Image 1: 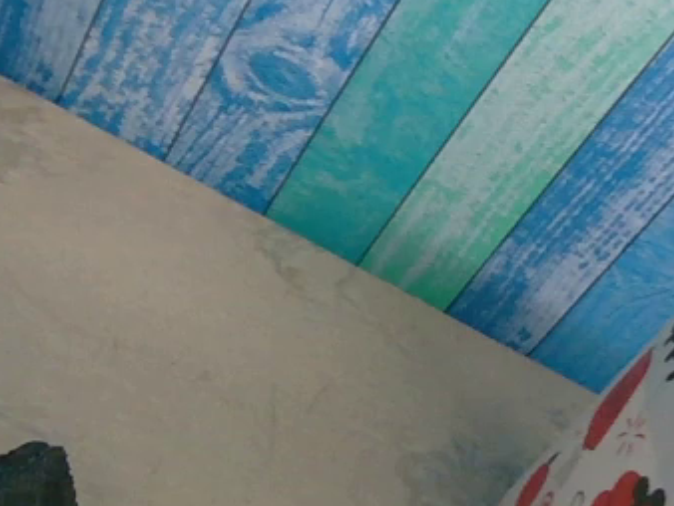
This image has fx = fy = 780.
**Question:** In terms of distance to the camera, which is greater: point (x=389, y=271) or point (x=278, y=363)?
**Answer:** Point (x=389, y=271)

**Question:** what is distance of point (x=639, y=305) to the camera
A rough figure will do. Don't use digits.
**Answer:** Six hundred ninety-eight millimetres

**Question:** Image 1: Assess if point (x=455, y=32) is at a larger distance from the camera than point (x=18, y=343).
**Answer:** Yes

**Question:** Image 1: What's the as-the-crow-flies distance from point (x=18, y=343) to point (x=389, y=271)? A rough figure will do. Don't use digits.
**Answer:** Three hundred thirty-five millimetres

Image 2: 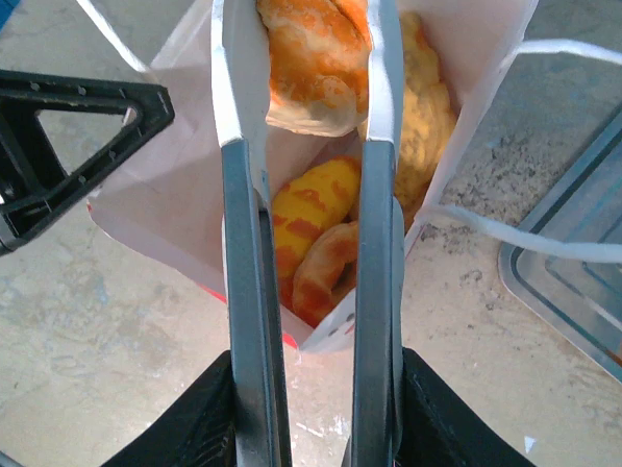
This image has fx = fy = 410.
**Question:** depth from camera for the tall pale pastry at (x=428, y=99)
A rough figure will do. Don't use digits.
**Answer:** Two hundred eighty-four millimetres

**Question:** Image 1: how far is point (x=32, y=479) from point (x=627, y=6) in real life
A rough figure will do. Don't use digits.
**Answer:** Five hundred sixty-nine millimetres

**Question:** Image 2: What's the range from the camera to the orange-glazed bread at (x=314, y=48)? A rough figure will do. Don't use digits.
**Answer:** One hundred thirty-two millimetres

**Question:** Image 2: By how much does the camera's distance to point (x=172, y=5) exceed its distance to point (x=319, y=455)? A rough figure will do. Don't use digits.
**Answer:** One hundred forty-five millimetres

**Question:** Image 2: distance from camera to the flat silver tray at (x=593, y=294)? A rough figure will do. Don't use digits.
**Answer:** Three hundred seventy-four millimetres

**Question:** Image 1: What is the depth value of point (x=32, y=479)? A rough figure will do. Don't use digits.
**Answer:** Ninety-two millimetres

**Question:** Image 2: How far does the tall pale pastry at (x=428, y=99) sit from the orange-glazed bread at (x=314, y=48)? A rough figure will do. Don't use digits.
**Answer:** One hundred seventy-six millimetres

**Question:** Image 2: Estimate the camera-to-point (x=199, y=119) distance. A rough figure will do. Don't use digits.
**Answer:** Two hundred fourteen millimetres

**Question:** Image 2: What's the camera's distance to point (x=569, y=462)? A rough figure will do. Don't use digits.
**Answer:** Three hundred forty-six millimetres

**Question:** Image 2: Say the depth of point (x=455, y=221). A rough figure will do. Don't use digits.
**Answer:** Four hundred nine millimetres

